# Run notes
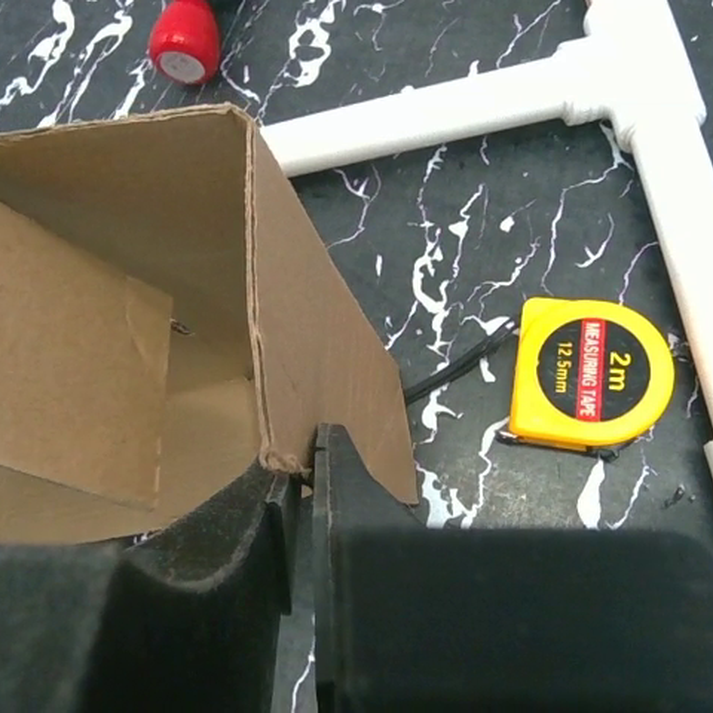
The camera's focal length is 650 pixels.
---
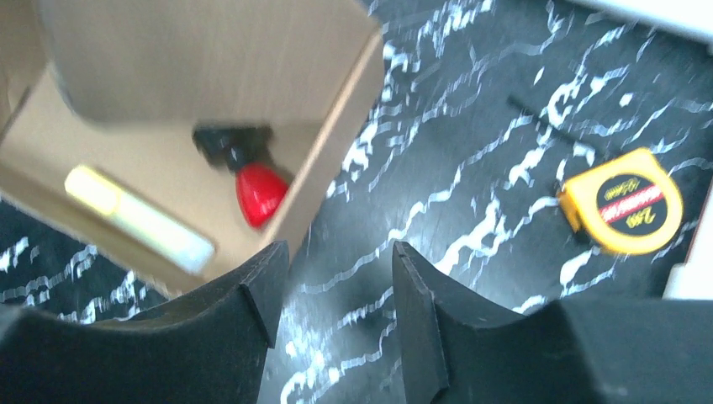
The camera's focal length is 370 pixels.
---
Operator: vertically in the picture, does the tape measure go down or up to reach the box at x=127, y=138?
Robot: Up.
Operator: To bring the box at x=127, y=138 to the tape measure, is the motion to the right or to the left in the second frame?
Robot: Right.
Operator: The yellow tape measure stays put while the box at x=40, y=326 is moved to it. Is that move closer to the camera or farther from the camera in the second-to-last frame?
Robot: Farther.
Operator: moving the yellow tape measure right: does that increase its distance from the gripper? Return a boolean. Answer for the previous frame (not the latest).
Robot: True
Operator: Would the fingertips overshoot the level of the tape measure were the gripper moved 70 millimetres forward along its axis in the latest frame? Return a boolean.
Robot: True
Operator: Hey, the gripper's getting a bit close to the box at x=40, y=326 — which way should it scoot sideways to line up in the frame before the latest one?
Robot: Left.
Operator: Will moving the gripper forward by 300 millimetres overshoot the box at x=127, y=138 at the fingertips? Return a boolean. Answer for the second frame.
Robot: True
